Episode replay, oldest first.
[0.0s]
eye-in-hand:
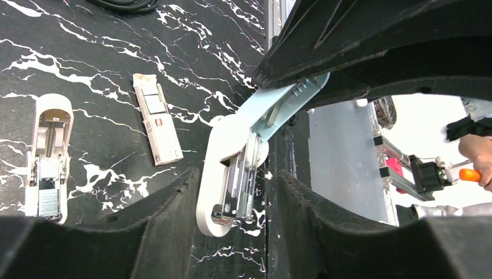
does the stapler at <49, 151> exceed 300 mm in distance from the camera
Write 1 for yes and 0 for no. 0
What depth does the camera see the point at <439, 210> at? 1017 mm or so.
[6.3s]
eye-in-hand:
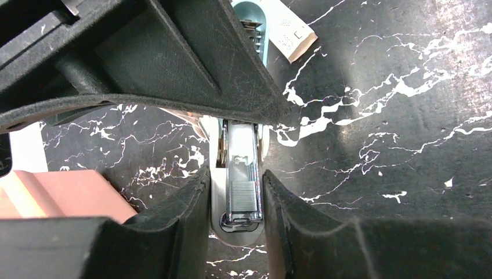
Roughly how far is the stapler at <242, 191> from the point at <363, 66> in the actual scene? Around 148 mm, point to point.
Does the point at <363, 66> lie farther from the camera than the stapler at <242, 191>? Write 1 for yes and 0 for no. 1
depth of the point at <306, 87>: I'd estimate 221 mm.
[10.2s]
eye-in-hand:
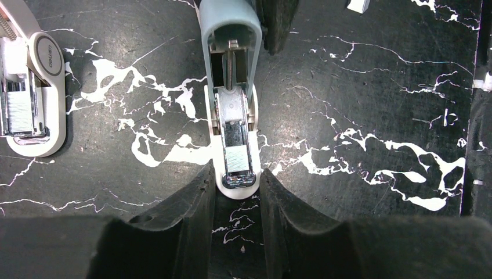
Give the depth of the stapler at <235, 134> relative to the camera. Roughly 135 mm.
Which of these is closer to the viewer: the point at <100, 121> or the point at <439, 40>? The point at <100, 121>.
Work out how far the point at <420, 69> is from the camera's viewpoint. I'd say 172 mm.
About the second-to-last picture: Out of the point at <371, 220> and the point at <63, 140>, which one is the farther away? Looks like the point at <63, 140>.
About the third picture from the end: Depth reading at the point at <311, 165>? About 511 mm from the camera.
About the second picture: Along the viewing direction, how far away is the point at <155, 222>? It's roughly 70 mm from the lens.
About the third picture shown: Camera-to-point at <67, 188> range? Maybe 143 mm.
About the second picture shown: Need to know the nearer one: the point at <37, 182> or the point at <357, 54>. The point at <357, 54> is nearer.
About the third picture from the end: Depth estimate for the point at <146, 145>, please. The depth is 287 mm.
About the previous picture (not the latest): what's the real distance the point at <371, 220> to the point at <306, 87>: approx 201 mm
